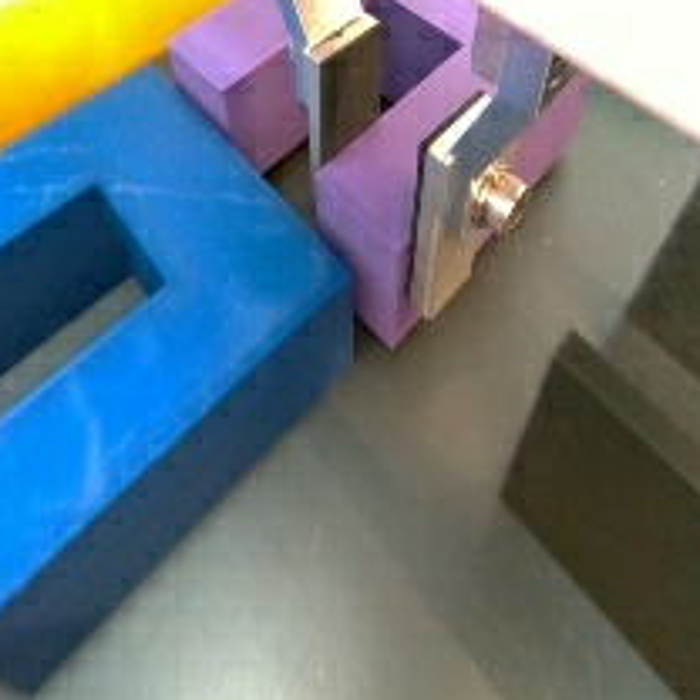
Quick one: depth of the point at x=18, y=331? Give it in mm.
Around 155 millimetres
What's the depth to the point at x=213, y=385? Give it in mm.
Around 119 millimetres
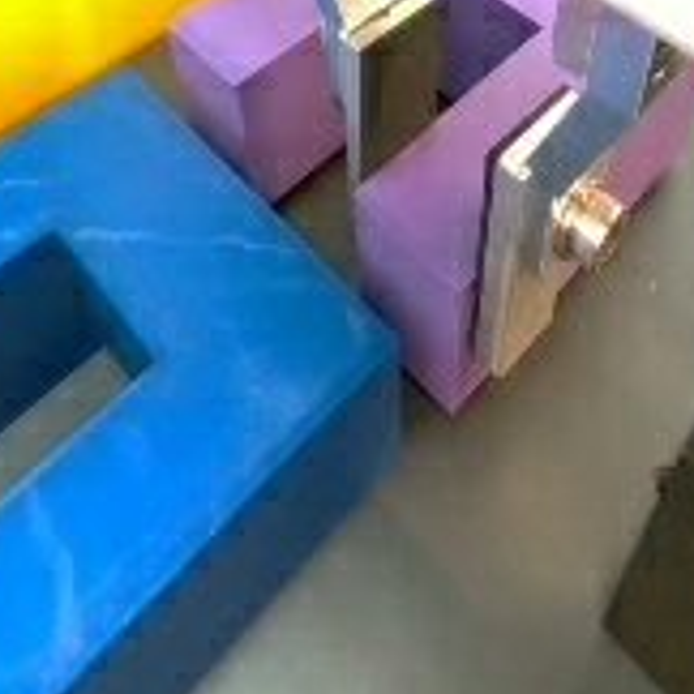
Quick one: depth of the point at x=366, y=19? Give it in mm.
Around 144 millimetres
What's the depth to the point at x=537, y=32? Give it in mm.
Around 187 millimetres
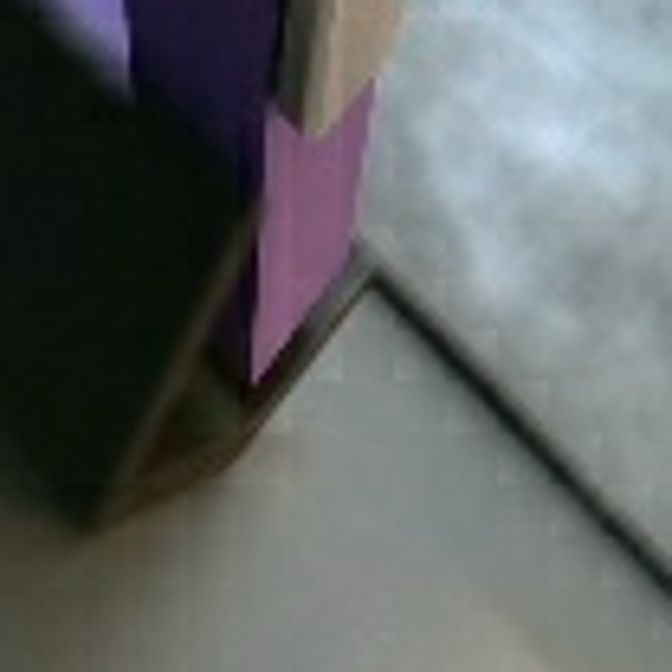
Quick one: depth of the point at x=29, y=326? Give it in mm.
Around 162 millimetres
What's the depth to the point at x=345, y=164? Give it in mm.
Around 178 millimetres
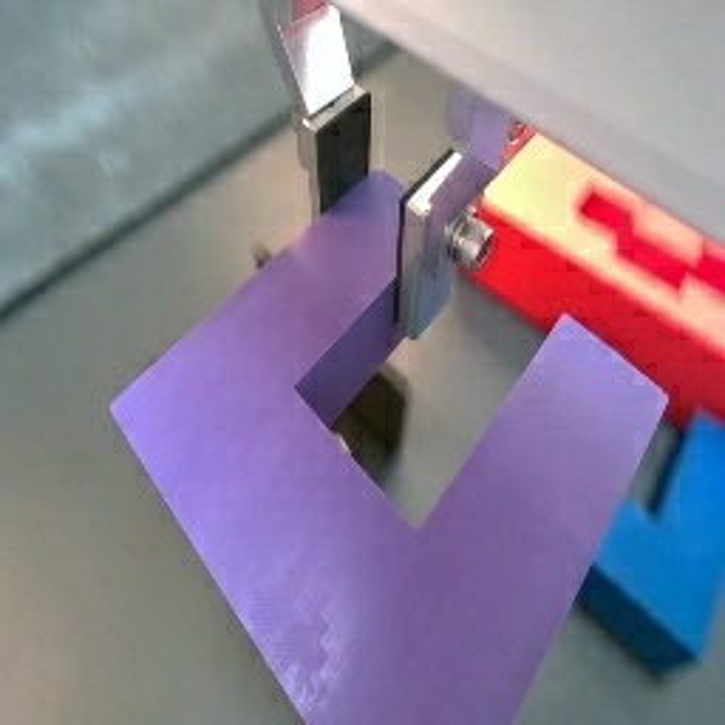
Quick one: depth of the point at x=570, y=100? Give it in mm.
Around 64 millimetres
What's the depth to the point at x=482, y=174? Give it in mm.
Around 122 millimetres
